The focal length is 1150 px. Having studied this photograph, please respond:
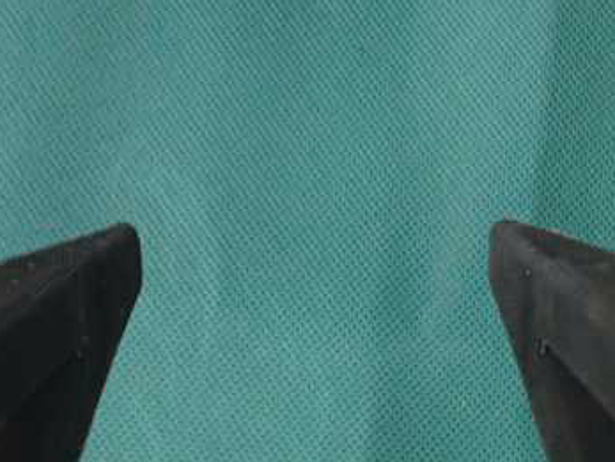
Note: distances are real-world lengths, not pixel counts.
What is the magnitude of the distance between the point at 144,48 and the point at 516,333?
127 millimetres

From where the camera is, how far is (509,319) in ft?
0.49

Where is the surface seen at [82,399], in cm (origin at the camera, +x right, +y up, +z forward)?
(-2.7, -2.0, 13.7)

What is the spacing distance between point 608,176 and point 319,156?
6.3 cm

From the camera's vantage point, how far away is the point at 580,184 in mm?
249

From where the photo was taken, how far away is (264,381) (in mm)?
236

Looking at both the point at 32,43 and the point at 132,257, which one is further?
the point at 32,43

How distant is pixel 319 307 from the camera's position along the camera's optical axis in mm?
239

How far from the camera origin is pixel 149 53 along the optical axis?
0.805 feet

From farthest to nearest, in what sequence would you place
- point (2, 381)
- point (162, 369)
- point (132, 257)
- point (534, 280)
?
point (162, 369) > point (132, 257) > point (534, 280) > point (2, 381)

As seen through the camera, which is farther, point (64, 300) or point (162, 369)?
point (162, 369)

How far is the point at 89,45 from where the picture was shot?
0.24 meters

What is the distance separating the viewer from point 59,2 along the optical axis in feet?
0.81

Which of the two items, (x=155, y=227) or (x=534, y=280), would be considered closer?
(x=534, y=280)

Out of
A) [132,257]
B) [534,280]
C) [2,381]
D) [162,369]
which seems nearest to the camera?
[2,381]

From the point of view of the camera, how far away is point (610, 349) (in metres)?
0.11

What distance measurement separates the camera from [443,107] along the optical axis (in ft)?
0.82

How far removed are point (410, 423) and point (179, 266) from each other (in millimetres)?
57

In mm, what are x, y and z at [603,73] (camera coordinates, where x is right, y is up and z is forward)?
(65, 35, 253)

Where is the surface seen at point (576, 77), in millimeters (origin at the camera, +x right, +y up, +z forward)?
(59, 34, 253)

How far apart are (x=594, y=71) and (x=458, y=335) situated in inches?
2.63

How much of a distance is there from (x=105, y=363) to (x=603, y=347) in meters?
0.07

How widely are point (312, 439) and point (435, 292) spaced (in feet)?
0.13
